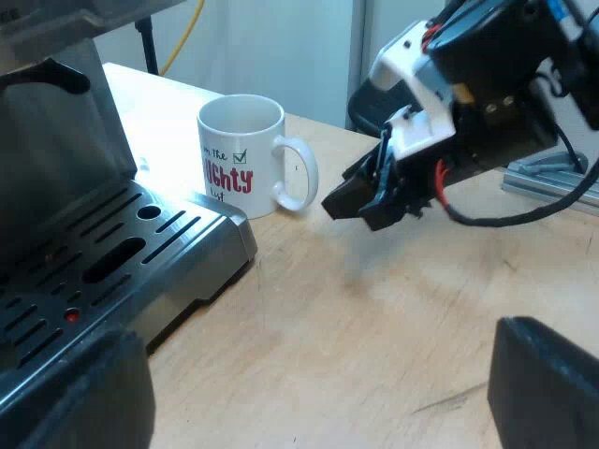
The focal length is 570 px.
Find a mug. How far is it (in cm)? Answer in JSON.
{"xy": [239, 154], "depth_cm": 50.4}
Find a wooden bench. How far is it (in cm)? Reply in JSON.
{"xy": [374, 327], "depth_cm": 44.3}
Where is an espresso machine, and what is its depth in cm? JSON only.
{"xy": [56, 140], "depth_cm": 43.2}
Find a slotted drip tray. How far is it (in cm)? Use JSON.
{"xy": [140, 243], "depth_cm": 43.9}
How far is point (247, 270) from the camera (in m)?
0.49
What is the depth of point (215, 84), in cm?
149.7
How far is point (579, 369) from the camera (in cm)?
9.1
